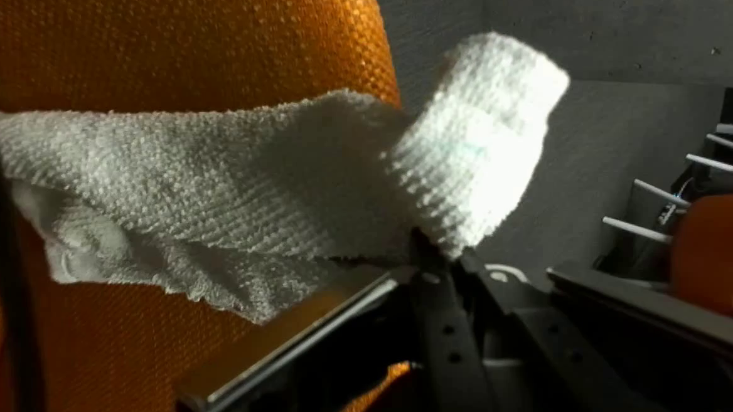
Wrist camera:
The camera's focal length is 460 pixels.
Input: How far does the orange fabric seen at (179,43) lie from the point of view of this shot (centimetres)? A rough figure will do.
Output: 21 cm
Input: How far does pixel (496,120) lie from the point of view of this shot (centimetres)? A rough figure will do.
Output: 14 cm
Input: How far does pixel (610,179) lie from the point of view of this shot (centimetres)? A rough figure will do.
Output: 259 cm
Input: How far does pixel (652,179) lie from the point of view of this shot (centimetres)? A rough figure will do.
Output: 302 cm
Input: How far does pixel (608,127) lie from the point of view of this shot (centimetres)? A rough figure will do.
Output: 241 cm
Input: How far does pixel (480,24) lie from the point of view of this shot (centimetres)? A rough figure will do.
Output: 157 cm
